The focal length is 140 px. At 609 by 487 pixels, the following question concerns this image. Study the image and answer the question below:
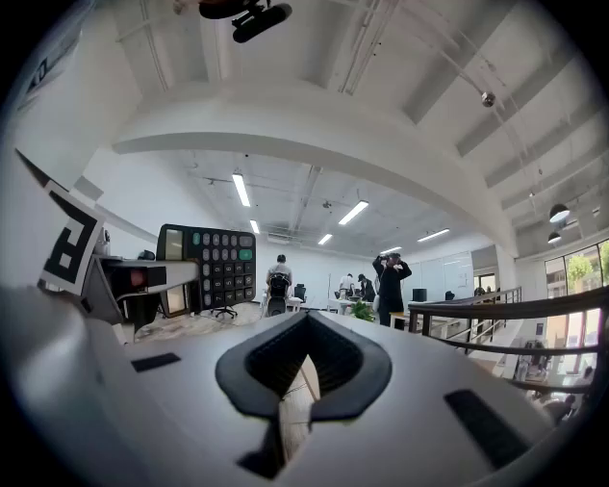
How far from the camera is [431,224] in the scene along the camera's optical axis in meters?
4.352

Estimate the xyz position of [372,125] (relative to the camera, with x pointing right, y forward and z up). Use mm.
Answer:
(751, 1253, 1308)

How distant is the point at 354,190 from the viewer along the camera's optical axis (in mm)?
3590

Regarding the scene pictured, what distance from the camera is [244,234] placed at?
0.723 ft

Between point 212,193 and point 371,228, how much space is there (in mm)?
5850

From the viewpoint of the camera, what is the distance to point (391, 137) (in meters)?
1.268

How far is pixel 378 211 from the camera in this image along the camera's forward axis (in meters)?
4.313

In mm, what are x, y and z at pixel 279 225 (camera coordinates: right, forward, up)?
(-1059, 6081, 753)

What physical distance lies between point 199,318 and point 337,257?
5.768 metres

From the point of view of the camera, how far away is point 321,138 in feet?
3.453

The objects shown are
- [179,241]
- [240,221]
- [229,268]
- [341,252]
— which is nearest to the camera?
[179,241]

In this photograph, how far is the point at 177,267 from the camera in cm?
13.1

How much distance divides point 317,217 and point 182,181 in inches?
165.41

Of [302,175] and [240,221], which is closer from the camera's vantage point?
[302,175]

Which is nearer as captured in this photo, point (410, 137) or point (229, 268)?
point (229, 268)

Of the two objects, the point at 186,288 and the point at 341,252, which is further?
the point at 341,252

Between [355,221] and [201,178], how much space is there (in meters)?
5.117

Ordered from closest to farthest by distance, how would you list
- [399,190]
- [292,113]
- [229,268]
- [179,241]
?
[179,241] → [229,268] → [292,113] → [399,190]

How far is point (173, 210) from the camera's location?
248.5 cm

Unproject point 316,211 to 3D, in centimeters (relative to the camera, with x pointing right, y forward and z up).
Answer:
(38.9, 482.9, 109.0)

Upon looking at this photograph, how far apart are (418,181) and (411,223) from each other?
444.5 centimetres

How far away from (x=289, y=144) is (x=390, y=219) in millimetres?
4855

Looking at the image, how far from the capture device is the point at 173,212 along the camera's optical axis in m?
2.496
